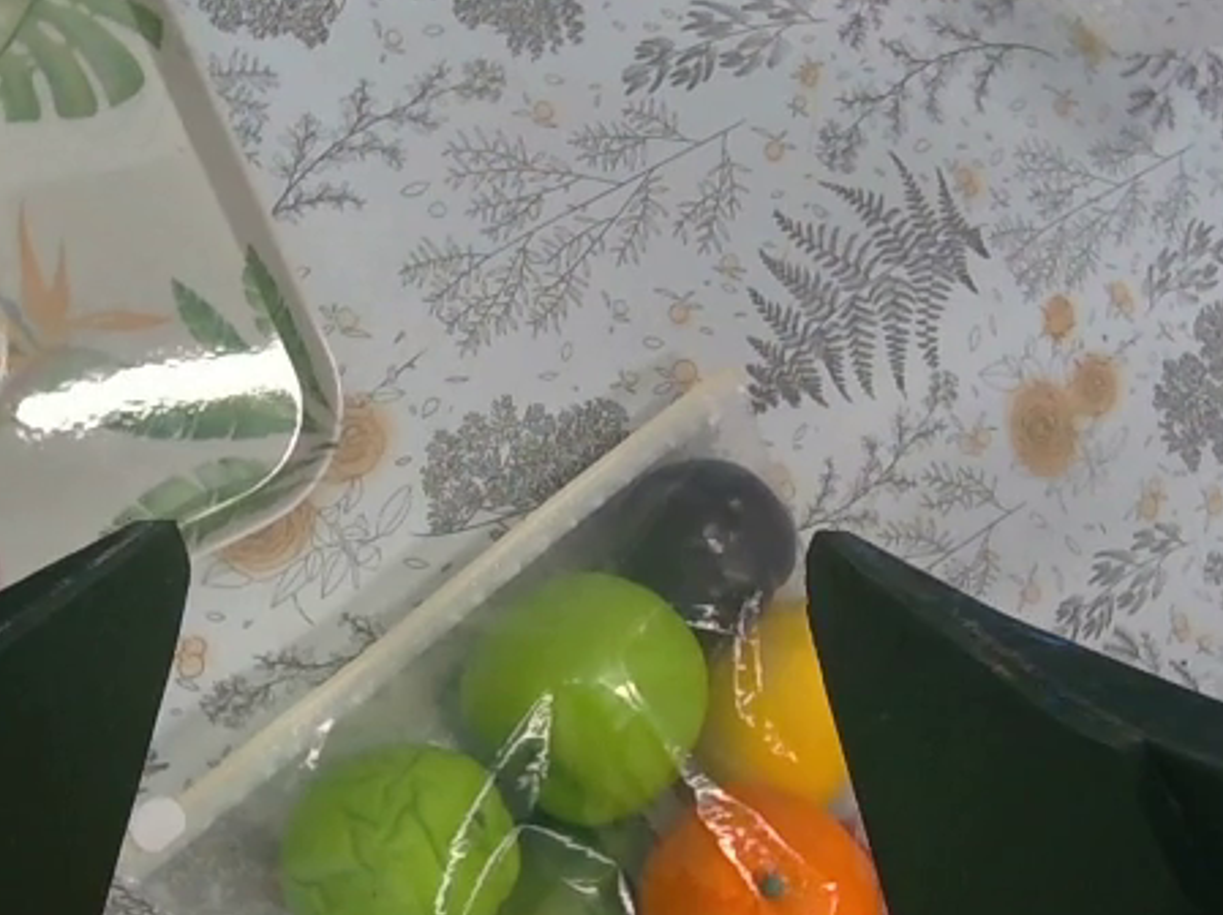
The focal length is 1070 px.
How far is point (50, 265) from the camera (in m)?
0.344
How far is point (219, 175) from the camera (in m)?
0.368
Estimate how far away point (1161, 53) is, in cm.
50.7
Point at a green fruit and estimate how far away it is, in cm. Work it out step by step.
Position in the image: (399, 848)
Edges: (285, 894), (510, 819)
Size in pixels = sqrt((510 - 285)^2 + (894 - 819)^2) = 237 px
Actual size ≈ 7.1 cm
Depth = focal length * actual size / size in pixels = 1070 * 7.1 / 237 = 32.1 cm
